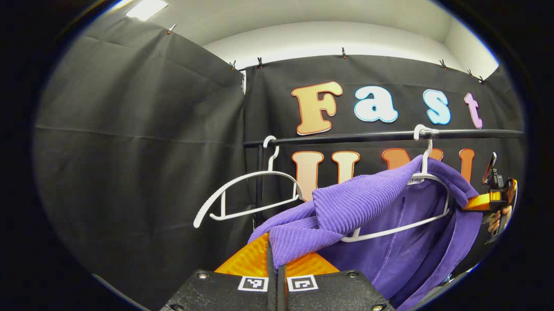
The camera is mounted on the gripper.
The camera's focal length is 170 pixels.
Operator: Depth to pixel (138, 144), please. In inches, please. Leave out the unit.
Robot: 16.3
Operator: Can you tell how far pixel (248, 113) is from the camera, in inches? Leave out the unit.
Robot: 43.0
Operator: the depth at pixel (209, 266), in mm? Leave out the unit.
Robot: 544
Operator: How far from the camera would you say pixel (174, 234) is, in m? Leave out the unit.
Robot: 0.468
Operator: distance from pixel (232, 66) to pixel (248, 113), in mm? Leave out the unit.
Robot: 486
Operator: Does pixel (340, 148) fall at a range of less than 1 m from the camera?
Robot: yep
